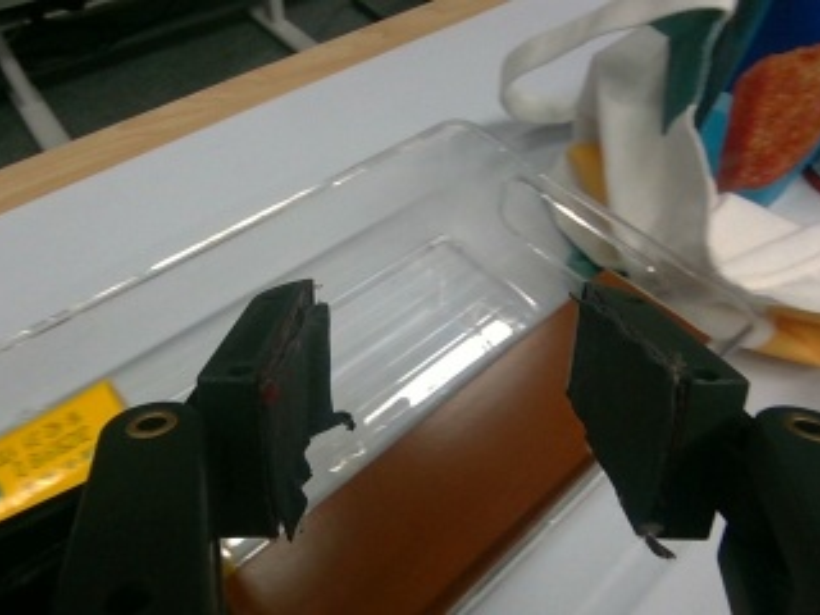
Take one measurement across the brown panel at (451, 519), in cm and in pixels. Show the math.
True span ≈ 4.6 cm
Endpoints: (392, 446), (489, 565)
Span in pixels = sqrt((489 - 392)^2 + (565 - 446)^2) = 154 px
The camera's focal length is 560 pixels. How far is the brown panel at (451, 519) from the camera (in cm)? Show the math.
Depth = focal length * true span / span in pixels = 560 * 4.6 / 154 = 16.7 cm
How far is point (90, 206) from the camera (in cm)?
34.0
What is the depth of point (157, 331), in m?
0.282
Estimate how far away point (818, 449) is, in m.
0.061
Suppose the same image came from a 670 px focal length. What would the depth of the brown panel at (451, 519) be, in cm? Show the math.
Depth = focal length * true span / span in pixels = 670 * 4.6 / 154 = 20.0 cm
